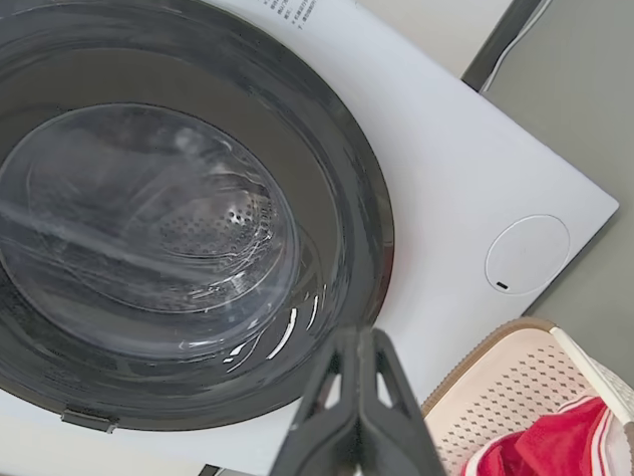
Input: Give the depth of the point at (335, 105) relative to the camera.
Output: 50.4cm.
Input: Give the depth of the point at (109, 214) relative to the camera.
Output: 58.3cm.
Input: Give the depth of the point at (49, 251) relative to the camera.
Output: 58.5cm.
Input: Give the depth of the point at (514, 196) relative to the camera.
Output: 62.1cm.
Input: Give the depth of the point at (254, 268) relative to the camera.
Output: 61.6cm.
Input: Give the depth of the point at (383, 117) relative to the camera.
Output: 55.2cm.
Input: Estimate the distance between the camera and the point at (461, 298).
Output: 67.2cm.
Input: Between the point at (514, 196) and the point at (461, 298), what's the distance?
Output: 15.3cm.
